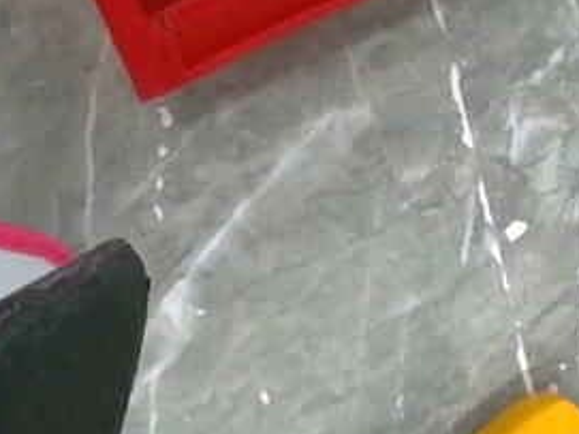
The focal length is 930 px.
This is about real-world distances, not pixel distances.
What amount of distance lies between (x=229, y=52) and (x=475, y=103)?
0.097 meters

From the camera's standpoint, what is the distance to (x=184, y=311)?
30.9cm

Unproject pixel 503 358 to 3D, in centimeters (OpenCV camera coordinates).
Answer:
(7.8, 5.1, 33.0)

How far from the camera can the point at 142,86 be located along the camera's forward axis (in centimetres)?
26.9

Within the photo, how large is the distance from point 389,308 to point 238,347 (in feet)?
0.175

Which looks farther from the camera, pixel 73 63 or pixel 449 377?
pixel 449 377

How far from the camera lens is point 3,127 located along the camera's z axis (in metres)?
0.297

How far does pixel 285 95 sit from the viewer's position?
312 mm

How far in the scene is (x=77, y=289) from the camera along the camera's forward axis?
125 millimetres

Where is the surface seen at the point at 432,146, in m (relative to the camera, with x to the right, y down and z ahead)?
(0.051, -0.025, 0.322)

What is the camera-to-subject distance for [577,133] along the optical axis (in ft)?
1.090

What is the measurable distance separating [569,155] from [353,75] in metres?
0.087

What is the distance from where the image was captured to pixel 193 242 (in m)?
0.308

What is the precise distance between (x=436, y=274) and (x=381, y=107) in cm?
6.2

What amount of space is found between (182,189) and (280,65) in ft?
0.173

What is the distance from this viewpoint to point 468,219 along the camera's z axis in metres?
0.325

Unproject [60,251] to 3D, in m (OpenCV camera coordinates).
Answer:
(-0.059, 0.009, 0.253)

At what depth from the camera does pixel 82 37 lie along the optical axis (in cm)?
30.0

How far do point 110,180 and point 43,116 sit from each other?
28mm
